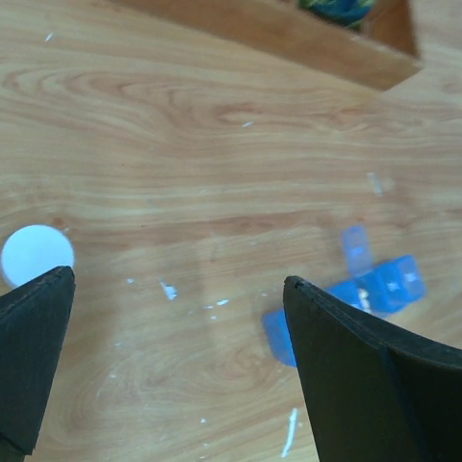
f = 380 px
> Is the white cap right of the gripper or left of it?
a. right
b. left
b.
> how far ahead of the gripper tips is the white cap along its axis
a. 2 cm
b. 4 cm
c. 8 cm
b.
